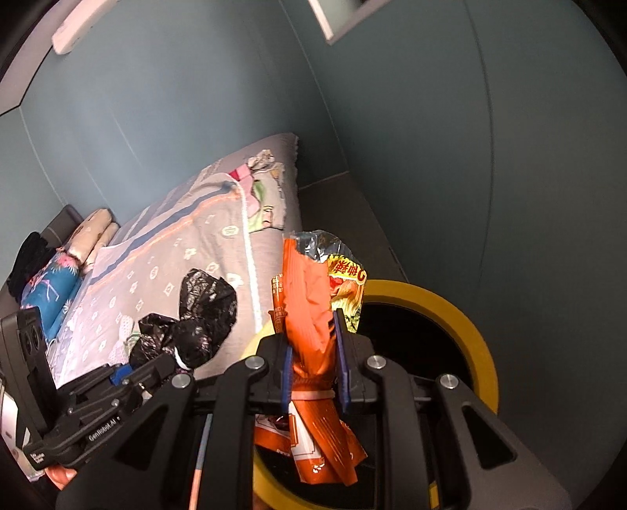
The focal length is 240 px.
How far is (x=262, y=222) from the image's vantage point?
62.0cm

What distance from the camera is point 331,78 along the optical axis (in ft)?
2.791

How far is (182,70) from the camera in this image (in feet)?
3.549

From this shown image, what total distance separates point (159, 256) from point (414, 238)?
0.812 metres

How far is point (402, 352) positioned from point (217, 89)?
1.738m

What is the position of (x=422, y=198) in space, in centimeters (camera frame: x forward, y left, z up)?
(46.6, -22.7, 11.8)

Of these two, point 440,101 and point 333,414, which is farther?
point 440,101

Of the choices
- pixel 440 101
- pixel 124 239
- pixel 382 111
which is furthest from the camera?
pixel 124 239

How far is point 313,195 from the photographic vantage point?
5.451ft

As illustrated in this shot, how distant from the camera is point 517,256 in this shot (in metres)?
0.197

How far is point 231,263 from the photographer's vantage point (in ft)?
1.661

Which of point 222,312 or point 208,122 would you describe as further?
point 208,122

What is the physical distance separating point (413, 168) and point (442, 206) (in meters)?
0.122

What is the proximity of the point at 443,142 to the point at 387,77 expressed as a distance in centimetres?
18.9

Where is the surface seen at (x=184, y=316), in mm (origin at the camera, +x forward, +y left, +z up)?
(177, 110, -52)

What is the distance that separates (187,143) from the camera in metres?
1.453

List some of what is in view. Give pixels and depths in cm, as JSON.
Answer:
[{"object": "orange snack wrapper", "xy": [314, 314], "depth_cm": 10.8}]

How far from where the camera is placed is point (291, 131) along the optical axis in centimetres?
151.5
